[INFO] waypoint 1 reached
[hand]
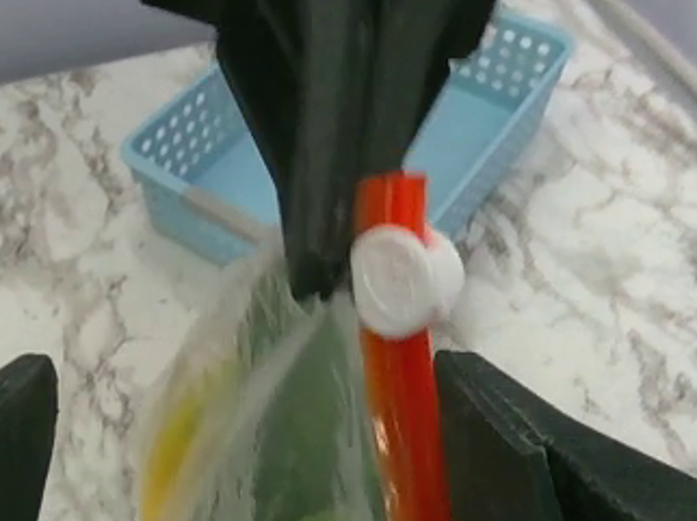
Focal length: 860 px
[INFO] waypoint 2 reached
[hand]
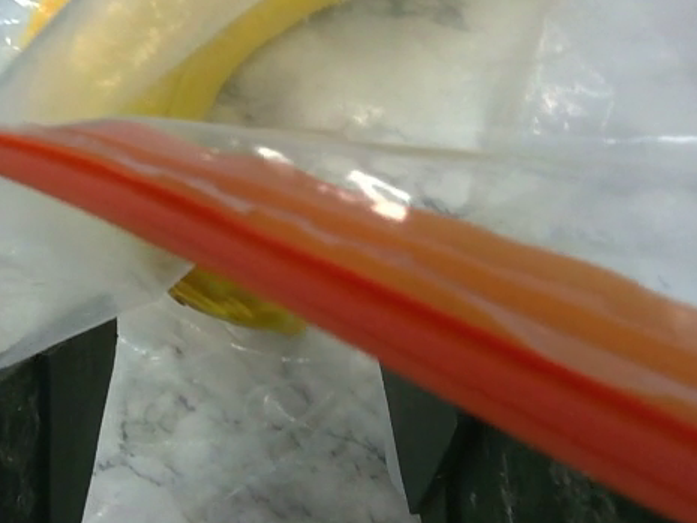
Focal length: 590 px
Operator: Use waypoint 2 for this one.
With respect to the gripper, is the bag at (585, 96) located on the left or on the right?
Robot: right
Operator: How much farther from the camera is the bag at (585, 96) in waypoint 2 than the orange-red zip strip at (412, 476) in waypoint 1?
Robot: 4.2 cm
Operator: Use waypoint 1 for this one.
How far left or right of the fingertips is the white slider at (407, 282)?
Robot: right: 2.5 cm
